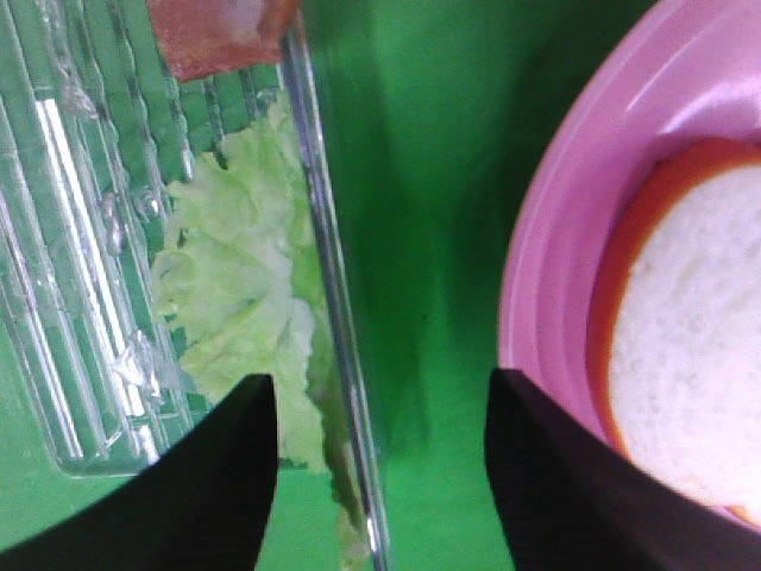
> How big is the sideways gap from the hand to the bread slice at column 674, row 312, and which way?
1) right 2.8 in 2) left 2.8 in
1) right 2.8 in
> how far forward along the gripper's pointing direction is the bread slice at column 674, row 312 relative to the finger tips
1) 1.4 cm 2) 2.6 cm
2) 2.6 cm
